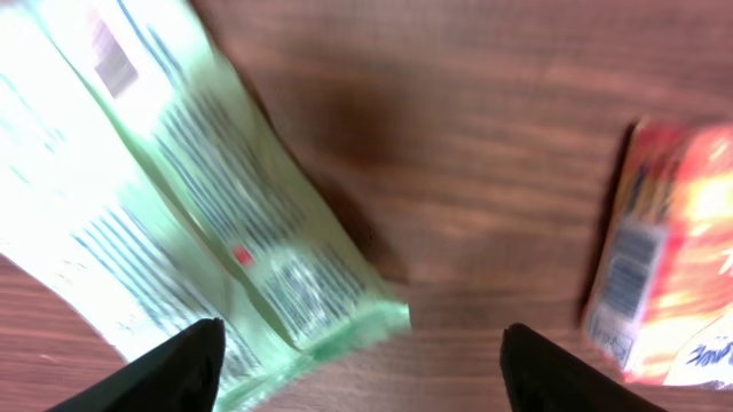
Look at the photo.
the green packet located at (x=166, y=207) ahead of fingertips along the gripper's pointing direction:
3.3 centimeters.
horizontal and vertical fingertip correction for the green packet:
Left: 6.2 centimeters, up: 2.2 centimeters.
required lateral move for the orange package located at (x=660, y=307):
Right.
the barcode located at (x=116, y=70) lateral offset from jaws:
Left: 7.1 centimeters.
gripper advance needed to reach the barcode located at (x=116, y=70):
3.9 centimeters.
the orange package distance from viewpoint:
10.5 centimeters.
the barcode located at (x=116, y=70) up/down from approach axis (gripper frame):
Up: 6.2 centimeters.
